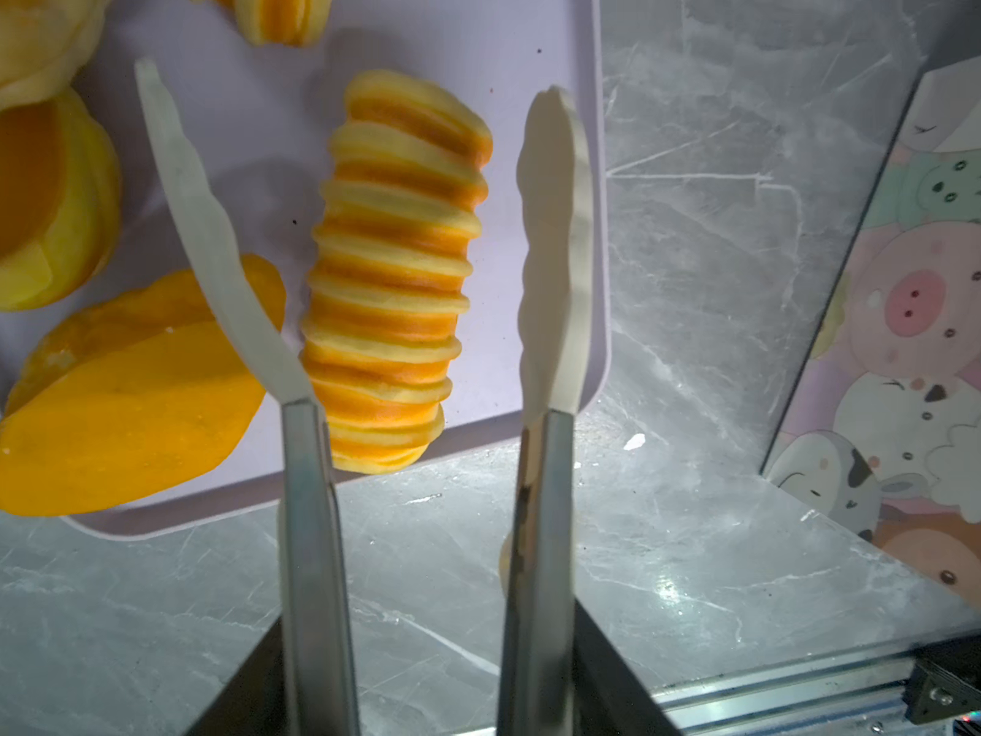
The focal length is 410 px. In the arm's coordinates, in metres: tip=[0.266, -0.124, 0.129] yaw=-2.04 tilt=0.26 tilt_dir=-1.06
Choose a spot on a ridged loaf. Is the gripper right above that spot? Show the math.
Ridged loaf: pixel (393, 273)
Where the gripper would land: (402, 452)
Offset right in the picture ≈ -0.002 m
Offset up in the picture ≈ 0.068 m
Picture right, in the arm's axes = (cos(yaw), sin(yaw)) = (cos(-2.04), sin(-2.04)) = (-0.452, -0.892)
Picture up, in the arm's axes = (-sin(yaw), cos(yaw)) = (0.892, -0.452)
Move = offset right · picture right + offset up · picture up = -0.002 · (-0.452, -0.892) + 0.068 · (0.892, -0.452) = (0.062, -0.029) m
Goal = tip + move = (0.266, -0.124) + (0.062, -0.029) = (0.328, -0.153) m
Distance to move = √(0.062² + (-0.029)²) = 0.068 m
Lined up (within 0.02 m)? 0.068 ≥ 0.02, so no
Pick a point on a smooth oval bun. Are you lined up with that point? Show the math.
Smooth oval bun: pixel (126, 408)
Where the gripper would land: (402, 452)
Offset right in the picture ≈ -0.092 m
Offset up in the picture ≈ 0.029 m
Picture right, in the arm's axes = (cos(yaw), sin(yaw)) = (cos(-2.04), sin(-2.04)) = (-0.452, -0.892)
Picture up, in the arm's axes = (-sin(yaw), cos(yaw)) = (0.892, -0.452)
Move = offset right · picture right + offset up · picture up = -0.092 · (-0.452, -0.892) + 0.029 · (0.892, -0.452) = (0.067, 0.069) m
Goal = tip + move = (0.266, -0.124) + (0.067, 0.069) = (0.333, -0.055) m
Distance to move = √(0.067² + 0.069²) = 0.096 m
Lined up (within 0.02 m)? 0.096 ≥ 0.02, so no
